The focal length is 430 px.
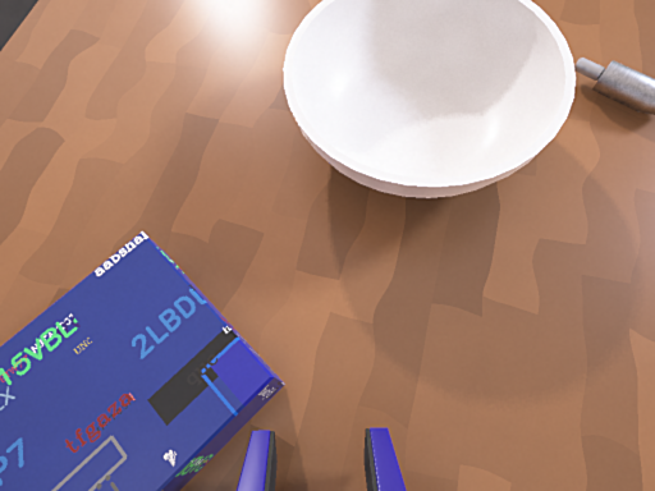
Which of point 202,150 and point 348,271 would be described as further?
point 202,150

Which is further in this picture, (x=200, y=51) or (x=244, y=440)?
(x=200, y=51)

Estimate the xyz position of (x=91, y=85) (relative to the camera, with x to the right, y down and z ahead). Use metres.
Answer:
(-0.109, -0.074, 0.200)

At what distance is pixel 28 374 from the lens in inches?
5.00

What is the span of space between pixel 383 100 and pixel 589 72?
0.273 ft

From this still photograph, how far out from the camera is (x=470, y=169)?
160mm

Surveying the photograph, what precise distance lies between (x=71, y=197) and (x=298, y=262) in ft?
0.323

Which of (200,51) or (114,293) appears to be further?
(200,51)

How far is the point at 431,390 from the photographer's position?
0.453 feet

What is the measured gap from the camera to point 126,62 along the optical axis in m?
0.204

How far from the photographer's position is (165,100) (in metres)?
0.193

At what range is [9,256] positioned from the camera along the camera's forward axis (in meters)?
0.167

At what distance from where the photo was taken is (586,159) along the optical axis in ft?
0.550

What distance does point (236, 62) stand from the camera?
200 mm

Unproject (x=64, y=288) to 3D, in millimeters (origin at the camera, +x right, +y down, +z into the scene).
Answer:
(-97, 16, 160)

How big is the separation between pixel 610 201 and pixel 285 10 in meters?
0.166

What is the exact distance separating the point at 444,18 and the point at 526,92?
0.047 m
